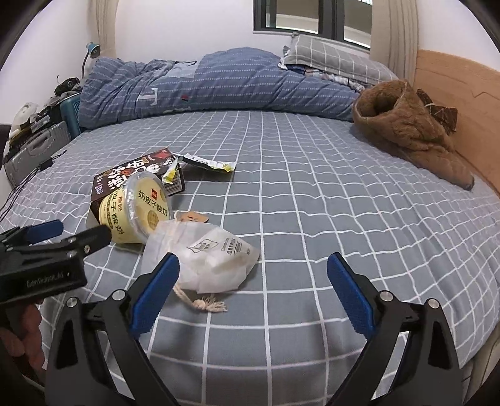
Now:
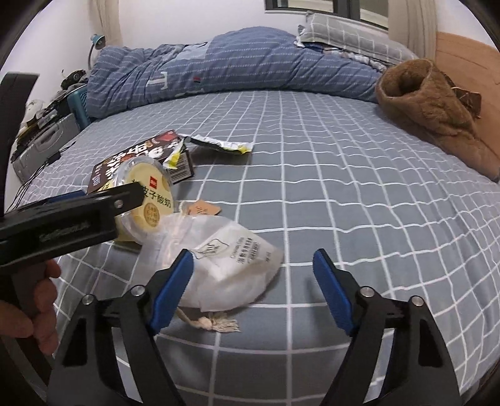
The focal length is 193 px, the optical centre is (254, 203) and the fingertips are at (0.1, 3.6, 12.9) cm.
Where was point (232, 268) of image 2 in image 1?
[223, 258]
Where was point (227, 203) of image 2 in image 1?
[213, 213]
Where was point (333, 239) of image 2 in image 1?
[301, 242]
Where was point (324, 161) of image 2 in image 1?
[297, 179]
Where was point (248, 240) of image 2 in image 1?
[233, 239]
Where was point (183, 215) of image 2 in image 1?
[178, 221]
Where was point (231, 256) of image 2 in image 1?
[221, 249]
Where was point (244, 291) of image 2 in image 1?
[231, 277]
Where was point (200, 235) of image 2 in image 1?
[193, 236]
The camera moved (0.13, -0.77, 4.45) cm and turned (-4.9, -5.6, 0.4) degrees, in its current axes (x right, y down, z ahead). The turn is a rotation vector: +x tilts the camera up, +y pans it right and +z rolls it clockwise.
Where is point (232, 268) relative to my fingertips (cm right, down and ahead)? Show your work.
Match in image 1: (223, 258)
Lens distortion: small
With the camera's turn undone = (223, 258) rotated by (4.9, 5.6, -0.4) degrees = (243, 240)
Shift in y = 240 − 268 = -28 px
Pixels from centre = 240 − 203 = 37 px
Depth = (focal length × move down − pixels from centre × move ahead) / shift = (193 × (-0.77) − 37 × 4.45) / (-28) = (-148.61 − 164.65) / (-28) = -313.26 / (-28) = 11.2 cm
Right of the camera ≈ -1.4 cm
Down from the camera ≈ 4.0 cm
From the fingertips = (right, down, depth) − fingertips = (-1.4, 4.0, 11.2) − (0.1, 3.6, 12.9) = (-1.5, 0.4, -1.7) cm
Would the fingertips close on that exact spot? yes
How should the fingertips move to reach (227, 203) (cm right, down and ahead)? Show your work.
Match in image 1: (213, 213)
Lens distortion: small
With the camera's turn undone = (213, 213) rotated by (4.9, 5.6, -0.4) degrees = (232, 197)
Shift in y = 197 − 203 = -6 px, too small to triangulate
Estimated depth ≈ 21.3 cm
Right of the camera = (x − centre x) × depth / focal length = (227 − 254) × 21.3 / 193 = -3.0 cm
Down from the camera = (y − centre y) × depth / focal length = (203 − 203) × 21.3 / 193 = 0.0 cm
From the fingertips = (right, down, depth) − fingertips = (-3.0, 0.0, 21.3) − (0.1, 3.6, 12.9) = (-3.1, -3.6, 8.4) cm
Would the fingertips close on that exact spot? no
